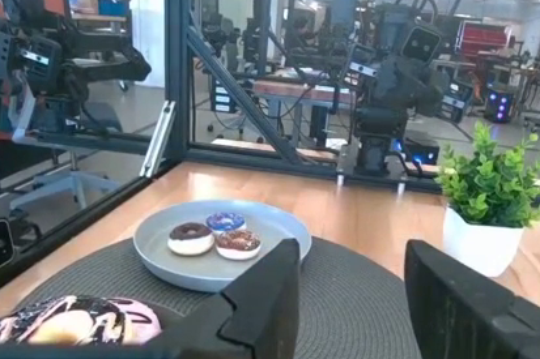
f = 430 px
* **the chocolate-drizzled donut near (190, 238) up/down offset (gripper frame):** down 15 centimetres
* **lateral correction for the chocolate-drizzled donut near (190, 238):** left
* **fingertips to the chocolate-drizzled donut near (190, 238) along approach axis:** 32 centimetres
